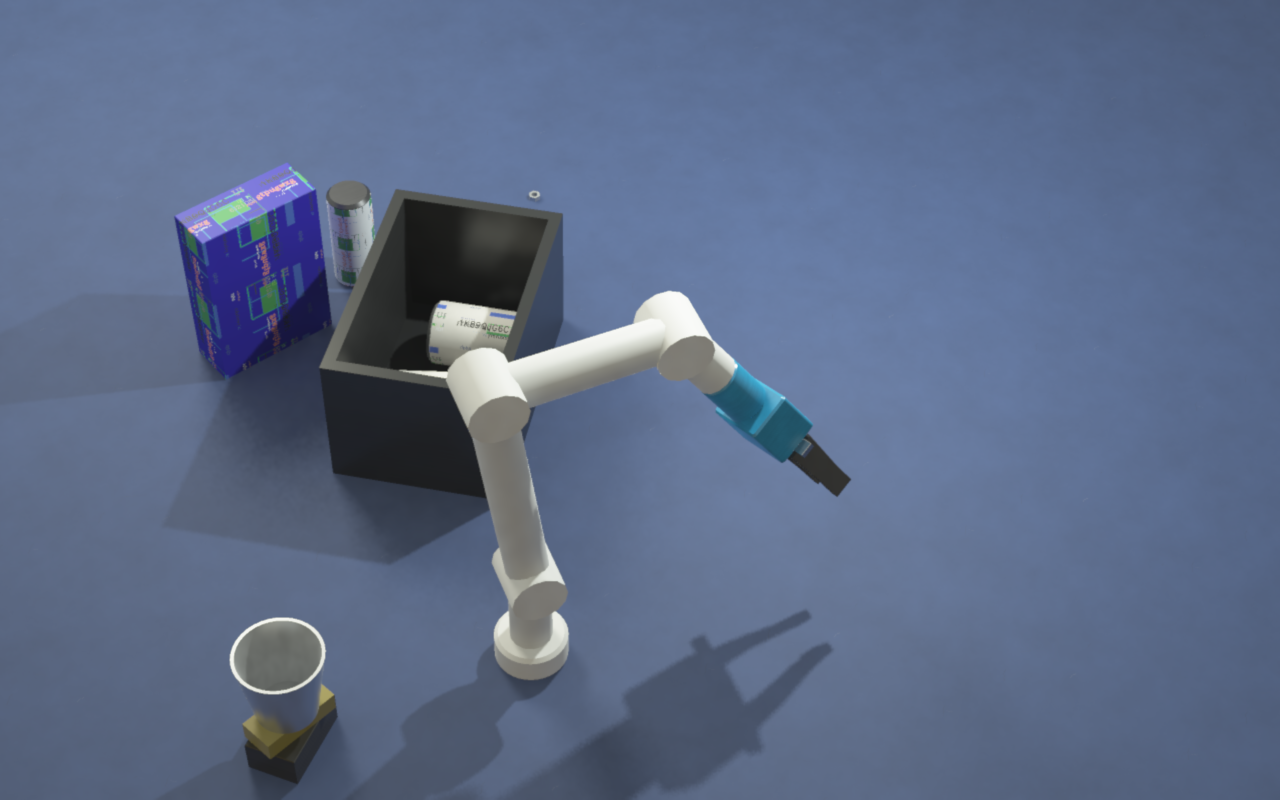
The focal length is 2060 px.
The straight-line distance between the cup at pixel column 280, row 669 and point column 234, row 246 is 0.52 m.
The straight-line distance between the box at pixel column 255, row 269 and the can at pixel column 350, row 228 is 0.16 m.
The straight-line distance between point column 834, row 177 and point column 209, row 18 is 0.92 m.
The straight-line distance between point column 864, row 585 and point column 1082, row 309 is 0.53 m.
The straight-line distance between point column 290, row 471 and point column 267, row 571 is 0.14 m.
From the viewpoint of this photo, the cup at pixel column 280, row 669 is 2.04 m away.
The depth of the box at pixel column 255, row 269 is 2.35 m.
